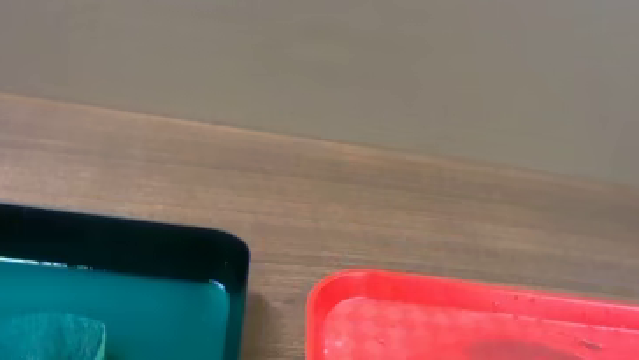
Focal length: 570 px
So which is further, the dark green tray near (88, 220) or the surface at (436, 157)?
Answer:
The surface at (436, 157) is farther.
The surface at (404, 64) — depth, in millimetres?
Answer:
591 millimetres, roughly.
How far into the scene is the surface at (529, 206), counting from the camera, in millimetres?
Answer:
573 millimetres, roughly.
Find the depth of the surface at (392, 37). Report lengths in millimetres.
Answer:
It's about 577 millimetres away.
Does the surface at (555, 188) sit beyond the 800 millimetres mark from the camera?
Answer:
No.
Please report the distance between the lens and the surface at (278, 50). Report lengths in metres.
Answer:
Depth: 0.577 metres.
